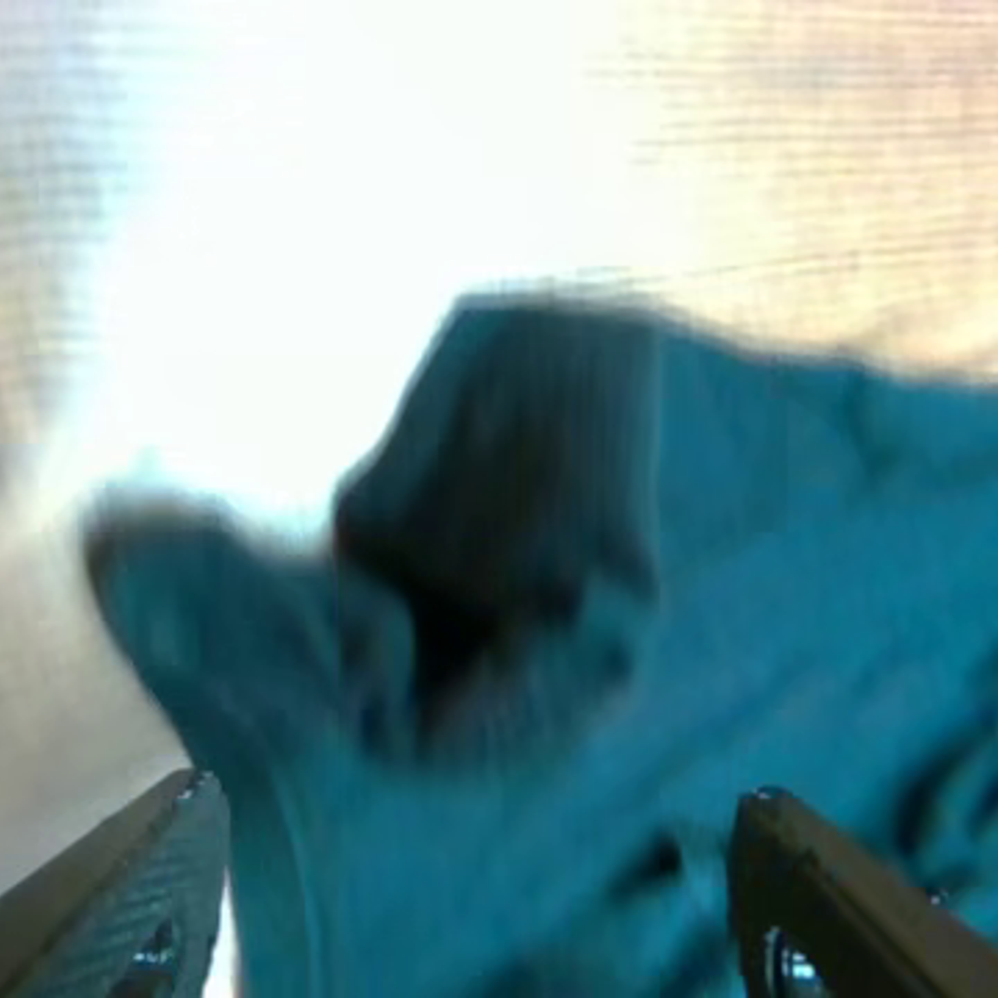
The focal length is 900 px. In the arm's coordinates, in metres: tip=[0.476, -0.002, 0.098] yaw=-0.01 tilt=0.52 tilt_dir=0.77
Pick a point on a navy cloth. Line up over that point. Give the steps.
Navy cloth: pixel (966, 608)
Where the gripper would land: (295, 615)
Offset right in the image ≈ 0.198 m
Offset up in the image ≈ -0.013 m
Image right, in the arm's axes = (cos(yaw), sin(yaw)) = (cos(-0.01), sin(-0.01)) = (1.000, -0.010)
Image up, in the arm's axes = (-sin(yaw), cos(yaw)) = (0.010, 1.000)
Move = offset right × image right + offset up × image up = 0.198 × (1.000, -0.010) + (-0.013) × (0.010, 1.000) = (0.198, -0.015) m
Target = tip + move = (0.476, -0.002) + (0.198, -0.015) = (0.674, -0.017) m
Length of the move = √(0.198² + (-0.015)²) = 0.199 m
Lined up before moving (within 0.02 m)? 0.199 ≥ 0.02, so no
